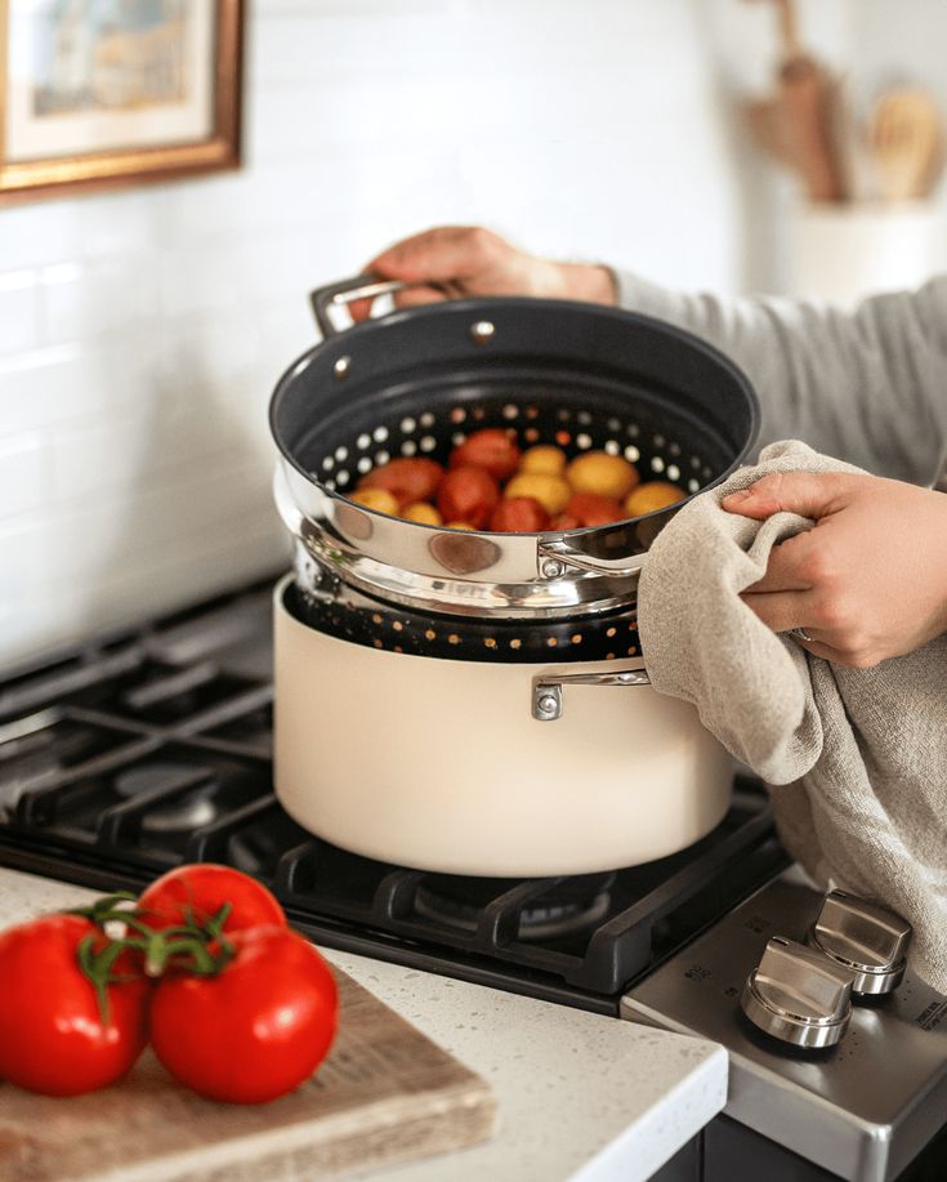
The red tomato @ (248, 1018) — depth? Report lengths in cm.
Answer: 102.6 centimeters
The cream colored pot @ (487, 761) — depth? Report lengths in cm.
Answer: 120.0 centimeters
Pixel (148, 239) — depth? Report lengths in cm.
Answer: 155.0 centimeters
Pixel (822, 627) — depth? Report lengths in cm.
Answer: 112.6 centimeters
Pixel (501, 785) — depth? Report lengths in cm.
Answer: 120.4 centimeters
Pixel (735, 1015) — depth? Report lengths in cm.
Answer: 115.6 centimeters
